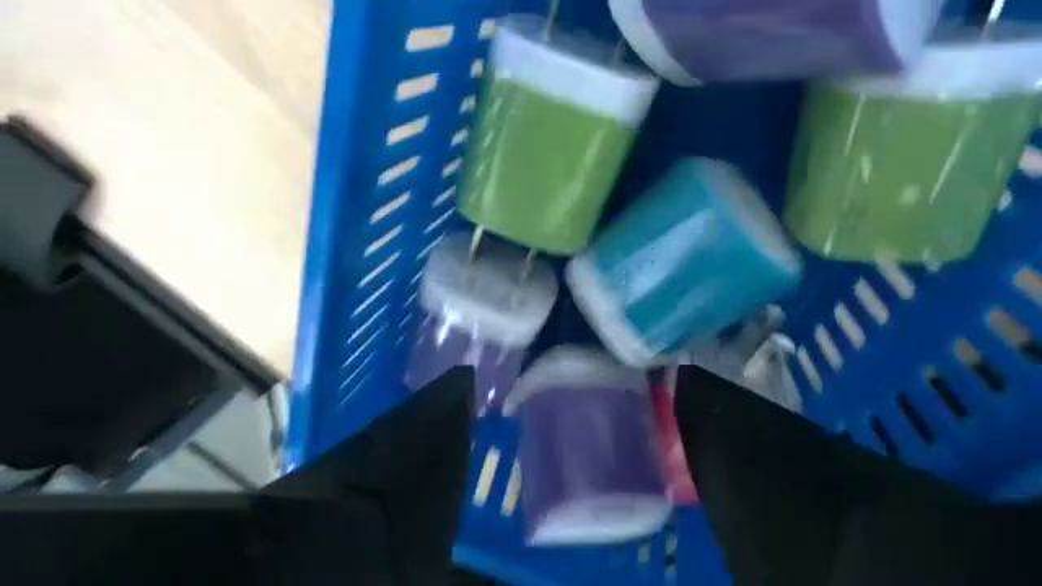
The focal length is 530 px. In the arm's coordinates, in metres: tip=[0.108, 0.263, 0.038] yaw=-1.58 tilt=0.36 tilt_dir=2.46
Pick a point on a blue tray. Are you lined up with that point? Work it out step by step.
Blue tray: at (385, 243)
Spot straight below the gripper: (577, 368)
Error right in the picture ≈ -0.035 m
Error up in the picture ≈ 0.031 m
Picture right, in the arm's axes = (cos(yaw), sin(yaw)) = (cos(-1.58), sin(-1.58)) = (-0.009, -1.000)
Picture up, in the arm's axes = (-sin(yaw), cos(yaw)) = (1.000, -0.009)
Move = error right × picture right + error up × picture up = -0.035 × (-0.009, -1.000) + 0.031 × (1.000, -0.009) = (0.031, 0.035) m
New position = tip + move = (0.108, 0.263) + (0.031, 0.035) = (0.139, 0.298) m
Length of the move = √(0.031² + 0.035²) = 0.047 m
Lined up (within 0.02 m)? 0.047 ≥ 0.02, so no
